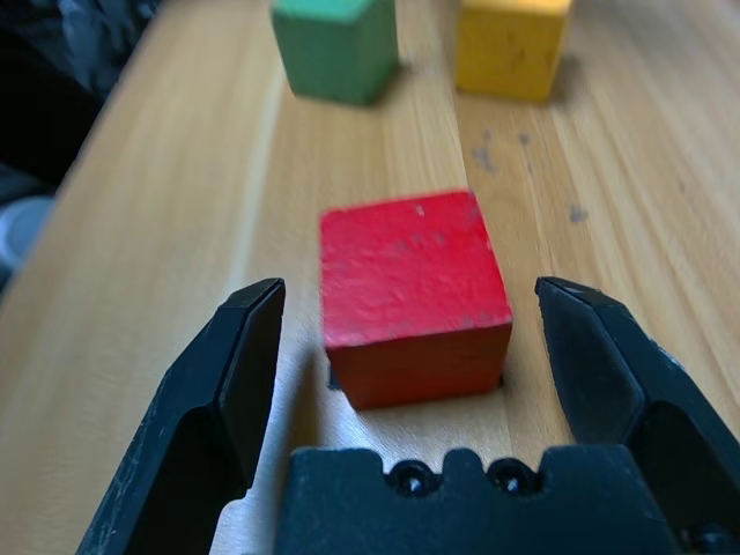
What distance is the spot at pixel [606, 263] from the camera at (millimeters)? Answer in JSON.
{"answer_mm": 144}
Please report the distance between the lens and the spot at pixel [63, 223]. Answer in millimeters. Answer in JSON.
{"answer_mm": 184}
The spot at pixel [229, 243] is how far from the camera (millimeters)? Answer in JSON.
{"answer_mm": 167}
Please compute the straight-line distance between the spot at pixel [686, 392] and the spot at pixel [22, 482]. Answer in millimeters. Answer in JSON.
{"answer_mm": 160}
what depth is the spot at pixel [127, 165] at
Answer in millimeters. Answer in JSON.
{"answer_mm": 201}
